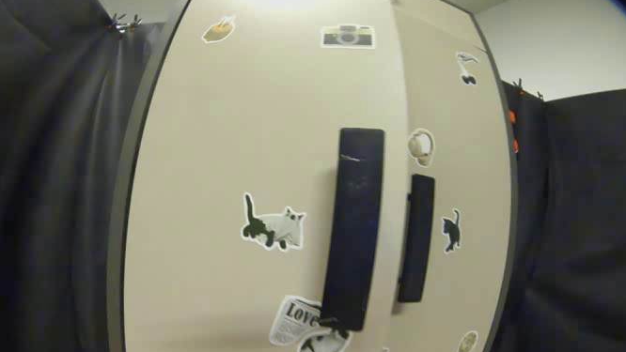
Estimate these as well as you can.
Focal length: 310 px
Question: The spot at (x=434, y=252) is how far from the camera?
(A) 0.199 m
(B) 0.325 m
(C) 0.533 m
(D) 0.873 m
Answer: B

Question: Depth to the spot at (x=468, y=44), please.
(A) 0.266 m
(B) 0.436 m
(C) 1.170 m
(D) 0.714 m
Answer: B

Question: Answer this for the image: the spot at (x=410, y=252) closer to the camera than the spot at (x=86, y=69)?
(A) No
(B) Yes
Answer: B

